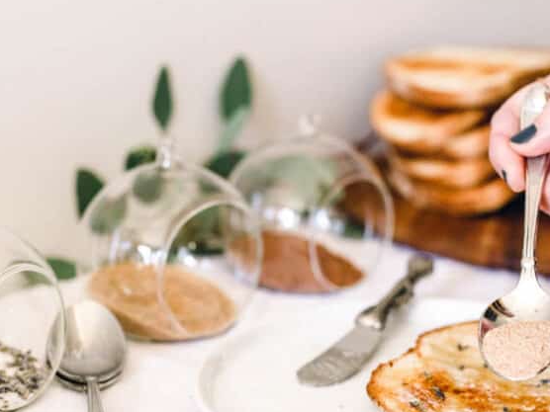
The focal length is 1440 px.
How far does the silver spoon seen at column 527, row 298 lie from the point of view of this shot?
roughly 27.5 inches

